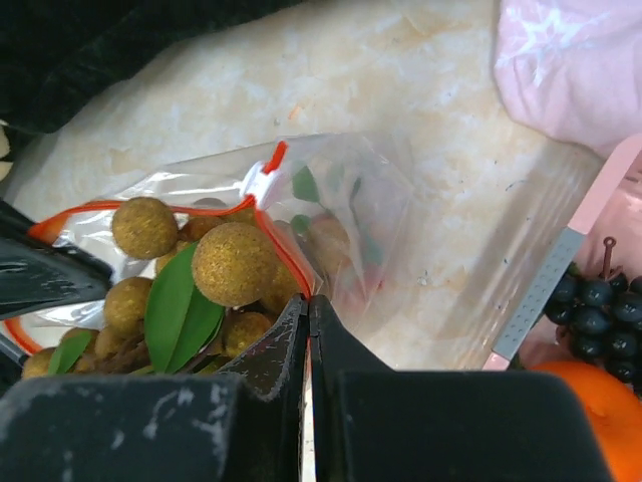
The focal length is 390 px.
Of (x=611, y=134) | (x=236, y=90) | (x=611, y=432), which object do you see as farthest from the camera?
(x=236, y=90)

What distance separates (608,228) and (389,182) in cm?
15.9

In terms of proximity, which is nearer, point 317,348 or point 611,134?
point 317,348

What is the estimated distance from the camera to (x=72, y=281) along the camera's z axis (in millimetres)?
180

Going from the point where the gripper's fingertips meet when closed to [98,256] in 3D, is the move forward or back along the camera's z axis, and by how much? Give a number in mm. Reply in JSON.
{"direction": "forward", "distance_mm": 40}

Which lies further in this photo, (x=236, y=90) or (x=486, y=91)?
(x=236, y=90)

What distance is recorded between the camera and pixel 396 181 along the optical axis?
1.053 ft

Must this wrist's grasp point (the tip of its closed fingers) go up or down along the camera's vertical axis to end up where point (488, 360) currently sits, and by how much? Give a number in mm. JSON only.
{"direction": "down", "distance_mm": 46}

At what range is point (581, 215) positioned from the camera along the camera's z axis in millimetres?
210

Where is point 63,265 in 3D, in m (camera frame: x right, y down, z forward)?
(-0.115, 0.010, 0.174)

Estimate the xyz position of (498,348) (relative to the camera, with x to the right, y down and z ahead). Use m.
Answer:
(0.100, 0.059, 0.220)

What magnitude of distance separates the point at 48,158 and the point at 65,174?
0.108 feet

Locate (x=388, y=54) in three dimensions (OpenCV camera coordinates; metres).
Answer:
(0.057, -0.159, 0.329)

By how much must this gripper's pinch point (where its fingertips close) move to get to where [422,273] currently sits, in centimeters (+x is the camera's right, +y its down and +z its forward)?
(8.5, 0.3, 16.5)

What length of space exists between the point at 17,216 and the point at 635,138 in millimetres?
305

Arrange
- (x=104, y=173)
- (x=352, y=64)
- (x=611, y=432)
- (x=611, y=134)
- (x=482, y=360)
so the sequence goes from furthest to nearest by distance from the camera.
(x=104, y=173) > (x=352, y=64) > (x=482, y=360) > (x=611, y=134) > (x=611, y=432)

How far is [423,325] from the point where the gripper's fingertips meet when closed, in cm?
18.9

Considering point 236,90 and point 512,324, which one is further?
point 236,90

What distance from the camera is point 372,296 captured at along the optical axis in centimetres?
32.5

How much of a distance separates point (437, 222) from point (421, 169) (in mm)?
45

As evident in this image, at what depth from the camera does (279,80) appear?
0.358 metres

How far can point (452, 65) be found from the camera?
1.027 feet

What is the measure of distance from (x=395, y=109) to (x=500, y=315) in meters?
0.183

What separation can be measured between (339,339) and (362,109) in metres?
0.277

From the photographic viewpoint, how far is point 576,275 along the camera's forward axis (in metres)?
0.264

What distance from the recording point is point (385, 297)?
322 mm

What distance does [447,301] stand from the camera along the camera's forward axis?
307 mm
